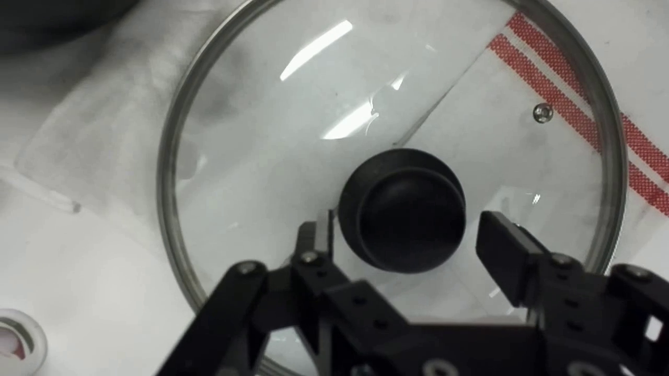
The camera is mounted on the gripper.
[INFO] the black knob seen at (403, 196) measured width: 2.4in.
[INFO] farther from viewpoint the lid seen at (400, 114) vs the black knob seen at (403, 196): The lid.
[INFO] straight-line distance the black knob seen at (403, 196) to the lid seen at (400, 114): 2.2in.
